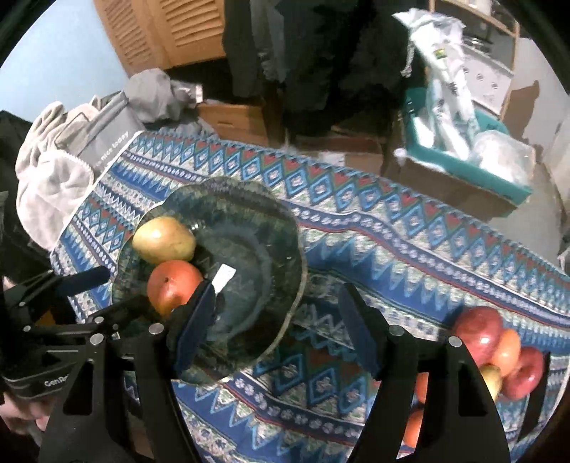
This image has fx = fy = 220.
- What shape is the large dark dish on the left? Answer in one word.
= Round
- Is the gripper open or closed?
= The gripper is open.
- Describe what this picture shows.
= A black gripper reaches over a table with a blue patterned cloth, where a dark round dish holds two fruit-like items and more lie on the right, with hanging clothes and boxes in the background.
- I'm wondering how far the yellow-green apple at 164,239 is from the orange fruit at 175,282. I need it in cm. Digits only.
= 5.7
